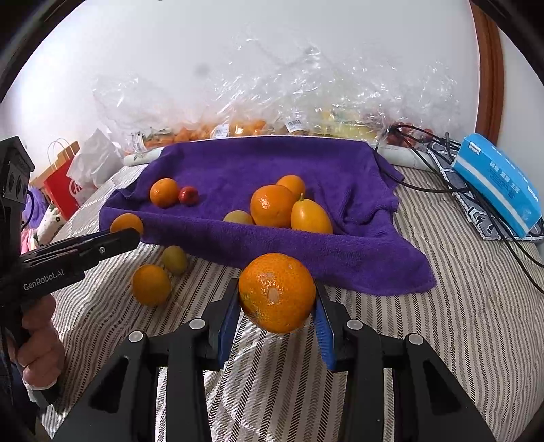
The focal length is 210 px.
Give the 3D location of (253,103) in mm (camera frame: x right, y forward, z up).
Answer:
(-47, 377, 267)

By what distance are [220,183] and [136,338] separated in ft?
0.788

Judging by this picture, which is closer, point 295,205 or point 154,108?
point 295,205

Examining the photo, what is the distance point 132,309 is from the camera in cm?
14.6

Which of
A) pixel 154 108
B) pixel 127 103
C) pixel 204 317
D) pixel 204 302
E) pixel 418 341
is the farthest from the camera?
pixel 154 108

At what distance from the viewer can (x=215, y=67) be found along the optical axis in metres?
0.331

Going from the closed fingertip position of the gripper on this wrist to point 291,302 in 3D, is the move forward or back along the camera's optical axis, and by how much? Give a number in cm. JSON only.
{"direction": "back", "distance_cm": 3.5}

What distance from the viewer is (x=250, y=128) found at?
1.237 feet

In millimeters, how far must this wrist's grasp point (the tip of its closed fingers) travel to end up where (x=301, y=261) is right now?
30

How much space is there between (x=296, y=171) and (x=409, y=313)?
0.719 feet

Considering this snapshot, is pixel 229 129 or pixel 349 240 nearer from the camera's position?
pixel 349 240

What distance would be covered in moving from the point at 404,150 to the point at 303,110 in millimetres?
187

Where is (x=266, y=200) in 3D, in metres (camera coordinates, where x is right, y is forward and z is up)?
(-0.008, 0.170, 0.025)

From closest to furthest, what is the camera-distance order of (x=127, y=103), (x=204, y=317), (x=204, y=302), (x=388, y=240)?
1. (x=204, y=317)
2. (x=388, y=240)
3. (x=204, y=302)
4. (x=127, y=103)

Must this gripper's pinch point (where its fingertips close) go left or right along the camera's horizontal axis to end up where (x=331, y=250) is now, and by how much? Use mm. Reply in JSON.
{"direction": "right", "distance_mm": 36}

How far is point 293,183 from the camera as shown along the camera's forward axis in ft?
0.668

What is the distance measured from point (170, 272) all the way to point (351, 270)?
0.507ft

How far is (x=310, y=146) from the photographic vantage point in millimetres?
290

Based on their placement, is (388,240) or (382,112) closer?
(388,240)

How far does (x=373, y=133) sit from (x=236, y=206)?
0.748 ft

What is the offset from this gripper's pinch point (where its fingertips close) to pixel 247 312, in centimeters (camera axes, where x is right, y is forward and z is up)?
(-1.6, -2.8, -0.5)

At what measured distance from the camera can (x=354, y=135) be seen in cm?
27.8

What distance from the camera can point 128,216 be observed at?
0.155 metres

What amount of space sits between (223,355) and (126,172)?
20.34 inches

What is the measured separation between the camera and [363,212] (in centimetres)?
17.6

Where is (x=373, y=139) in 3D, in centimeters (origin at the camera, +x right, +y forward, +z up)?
(14.4, 26.6, 13.6)

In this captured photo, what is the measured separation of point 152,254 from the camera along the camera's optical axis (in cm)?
19.5
